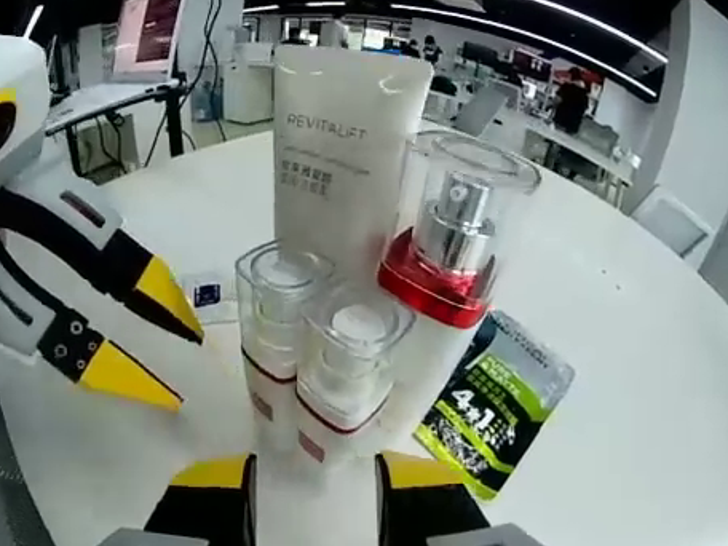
**Question:** Which object lies further away from the lens, the surface at 256,269 or the surface at 136,48?
**Answer:** surface at 136,48

**Question:** is the surface at 543,91 closer than 780 cm to the camera
**Answer:** yes

**Question:** the depth at the surface at 470,350? Use cm. No need to be exact.
**Answer:** 25

**Question:** ok so the surface at 481,310 and the surface at 436,451, which one is further away from the camera in this shot
**Answer:** surface at 436,451

**Question:** i need the depth for the surface at 542,59
Use cm. No need to be exact.
**Answer:** 347

